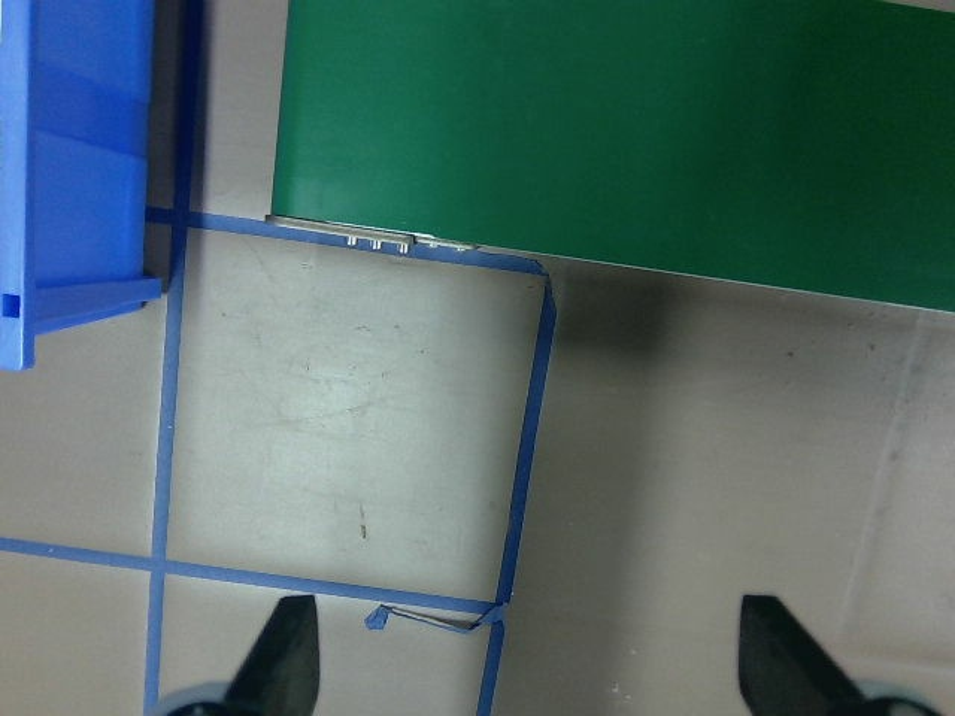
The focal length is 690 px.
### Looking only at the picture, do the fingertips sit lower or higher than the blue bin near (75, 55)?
Lower.

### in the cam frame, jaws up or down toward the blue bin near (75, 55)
Up.

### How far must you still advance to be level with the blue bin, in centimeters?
Roughly 19.8 centimeters.

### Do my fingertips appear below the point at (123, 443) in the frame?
Yes.

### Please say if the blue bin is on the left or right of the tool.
Left.

